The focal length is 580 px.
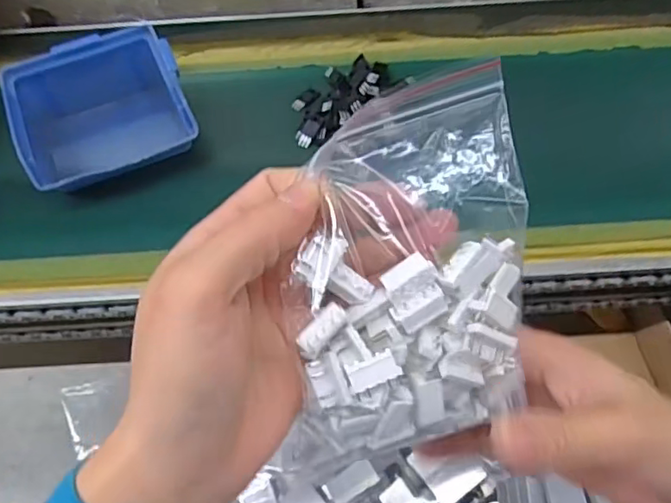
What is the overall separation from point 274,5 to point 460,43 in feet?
0.521

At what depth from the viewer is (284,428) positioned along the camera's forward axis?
8.33 inches

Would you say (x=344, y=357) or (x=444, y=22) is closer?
(x=344, y=357)

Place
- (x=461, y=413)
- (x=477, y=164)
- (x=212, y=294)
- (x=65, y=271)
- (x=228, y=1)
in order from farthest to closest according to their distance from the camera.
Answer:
(x=228, y=1), (x=65, y=271), (x=461, y=413), (x=477, y=164), (x=212, y=294)

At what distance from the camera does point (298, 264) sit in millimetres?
200

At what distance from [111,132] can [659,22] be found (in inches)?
15.59

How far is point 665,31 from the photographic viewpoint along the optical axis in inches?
16.58

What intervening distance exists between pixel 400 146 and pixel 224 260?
7.9 centimetres

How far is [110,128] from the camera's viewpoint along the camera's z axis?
0.399m

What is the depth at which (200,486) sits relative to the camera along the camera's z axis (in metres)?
0.182

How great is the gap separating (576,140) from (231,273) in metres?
0.426

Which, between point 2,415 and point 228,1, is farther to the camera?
point 228,1

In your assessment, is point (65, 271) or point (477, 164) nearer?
point (477, 164)

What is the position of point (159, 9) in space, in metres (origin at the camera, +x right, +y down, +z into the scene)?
(-0.147, -0.201, 0.486)

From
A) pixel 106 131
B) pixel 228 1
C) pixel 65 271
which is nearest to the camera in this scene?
pixel 65 271

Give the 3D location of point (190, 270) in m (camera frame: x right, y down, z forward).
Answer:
(-0.044, 0.006, 0.176)

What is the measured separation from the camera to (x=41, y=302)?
13.58 inches

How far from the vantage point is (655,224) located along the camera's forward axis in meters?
0.337

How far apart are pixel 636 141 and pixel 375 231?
1.285 feet

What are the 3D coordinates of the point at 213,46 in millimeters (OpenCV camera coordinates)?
(-89, -150, 426)

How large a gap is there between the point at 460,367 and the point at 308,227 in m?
0.075

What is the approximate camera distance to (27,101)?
1.248 feet

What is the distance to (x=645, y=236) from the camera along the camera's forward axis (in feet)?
1.103
